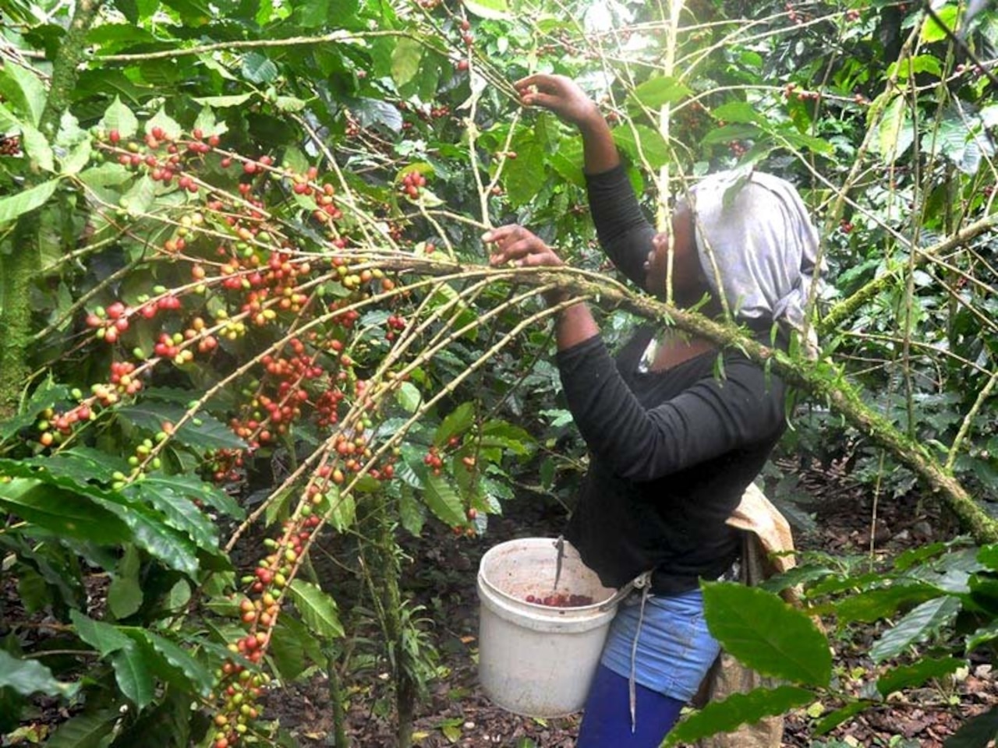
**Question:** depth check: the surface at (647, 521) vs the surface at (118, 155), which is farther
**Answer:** the surface at (647, 521)

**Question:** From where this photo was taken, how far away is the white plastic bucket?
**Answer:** 2.51m

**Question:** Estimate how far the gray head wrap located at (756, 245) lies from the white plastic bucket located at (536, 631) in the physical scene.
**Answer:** 0.81m

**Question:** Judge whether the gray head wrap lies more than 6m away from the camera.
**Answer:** no

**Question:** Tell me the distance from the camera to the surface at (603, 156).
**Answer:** 2.52m

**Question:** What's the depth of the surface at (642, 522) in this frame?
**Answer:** 2.52m

